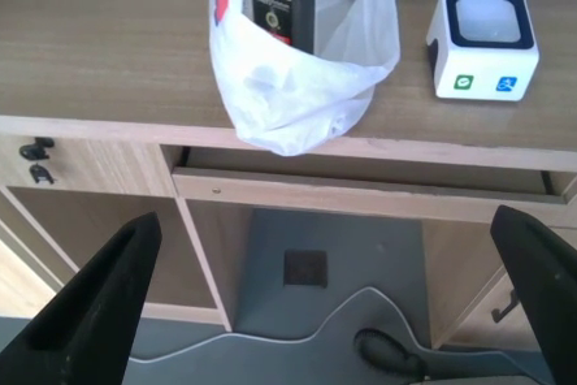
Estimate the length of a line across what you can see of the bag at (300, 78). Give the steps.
True size ≈ 17.0 cm
Opposite edges: (216, 78), (384, 78)
Size in the image = 384 − 216 = 168 px
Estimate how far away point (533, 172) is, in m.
0.557
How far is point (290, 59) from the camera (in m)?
0.363
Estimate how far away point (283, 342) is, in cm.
106.0
